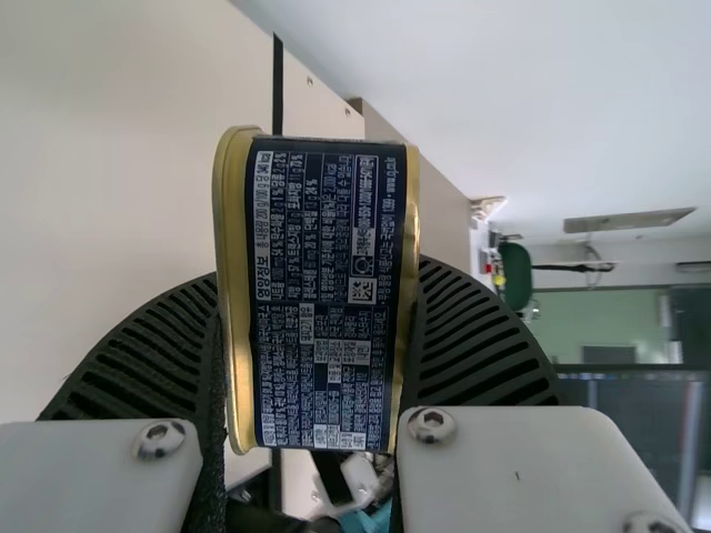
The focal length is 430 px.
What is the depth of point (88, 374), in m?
0.08
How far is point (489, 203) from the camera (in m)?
1.83
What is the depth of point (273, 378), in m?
0.11
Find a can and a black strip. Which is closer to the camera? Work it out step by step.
Can: at (317, 222), depth ~ 10.1 cm
Black strip: at (278, 78), depth ~ 63.9 cm
Compare the depths: 10.1 < 63.9
Answer: can
